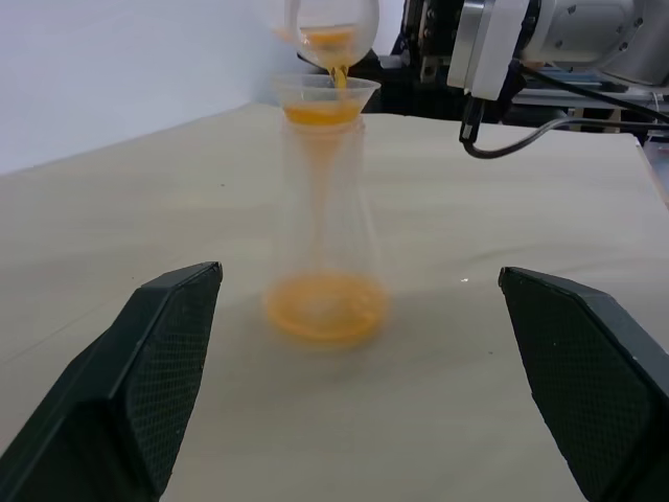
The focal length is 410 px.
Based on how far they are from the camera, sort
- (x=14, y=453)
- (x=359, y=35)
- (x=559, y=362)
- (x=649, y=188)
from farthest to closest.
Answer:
(x=649, y=188) > (x=359, y=35) > (x=559, y=362) > (x=14, y=453)

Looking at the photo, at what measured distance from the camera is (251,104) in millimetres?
895

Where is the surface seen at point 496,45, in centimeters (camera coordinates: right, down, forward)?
(7.9, -10.1, 19.9)

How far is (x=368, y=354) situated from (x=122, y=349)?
0.200 meters

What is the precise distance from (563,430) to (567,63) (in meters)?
0.253

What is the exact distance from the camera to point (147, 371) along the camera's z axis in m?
0.063

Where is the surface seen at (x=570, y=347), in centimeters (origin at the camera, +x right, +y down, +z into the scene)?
(4.3, 1.7, 7.4)

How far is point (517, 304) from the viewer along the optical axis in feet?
0.308

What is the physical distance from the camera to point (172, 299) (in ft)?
0.237

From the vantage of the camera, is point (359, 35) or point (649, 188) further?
point (649, 188)

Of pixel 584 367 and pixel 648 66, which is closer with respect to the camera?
pixel 584 367

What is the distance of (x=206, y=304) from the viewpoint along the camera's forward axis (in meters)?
0.089

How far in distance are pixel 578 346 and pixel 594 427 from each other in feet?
0.043

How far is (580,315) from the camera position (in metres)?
0.070

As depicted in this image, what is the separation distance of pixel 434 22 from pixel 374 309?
183mm

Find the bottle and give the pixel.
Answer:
[323, 246]

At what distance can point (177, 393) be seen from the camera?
72mm

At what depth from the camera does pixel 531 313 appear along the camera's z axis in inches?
3.43

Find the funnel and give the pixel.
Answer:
[325, 98]
